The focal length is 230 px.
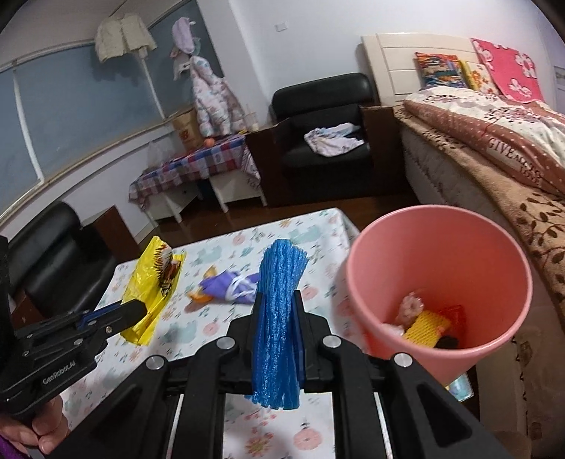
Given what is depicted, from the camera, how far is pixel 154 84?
1978 millimetres

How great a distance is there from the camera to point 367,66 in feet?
4.77

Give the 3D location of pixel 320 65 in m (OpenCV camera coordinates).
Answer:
(0.316, -1.374, 1.551)

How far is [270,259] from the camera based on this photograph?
124mm

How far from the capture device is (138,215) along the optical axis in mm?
1937

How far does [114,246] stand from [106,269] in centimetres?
14.0

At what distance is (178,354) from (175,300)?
10.8cm

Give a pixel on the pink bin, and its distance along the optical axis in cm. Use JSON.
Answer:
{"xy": [439, 257], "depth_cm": 28.9}

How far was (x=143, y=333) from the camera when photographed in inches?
5.80

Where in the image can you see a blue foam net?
(279, 324)

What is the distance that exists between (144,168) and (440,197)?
2.42 metres

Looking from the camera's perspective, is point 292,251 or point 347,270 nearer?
point 292,251

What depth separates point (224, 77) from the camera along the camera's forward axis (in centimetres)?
168.2

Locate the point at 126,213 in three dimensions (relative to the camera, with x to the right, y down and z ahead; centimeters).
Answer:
(-145.5, -16.8, 180.5)

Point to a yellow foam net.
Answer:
[427, 326]

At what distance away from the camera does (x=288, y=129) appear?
156.0 cm

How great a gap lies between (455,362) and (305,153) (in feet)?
4.35

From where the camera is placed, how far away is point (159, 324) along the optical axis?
0.29m

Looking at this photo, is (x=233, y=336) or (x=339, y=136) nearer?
(x=233, y=336)

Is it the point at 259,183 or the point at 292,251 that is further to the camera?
the point at 259,183
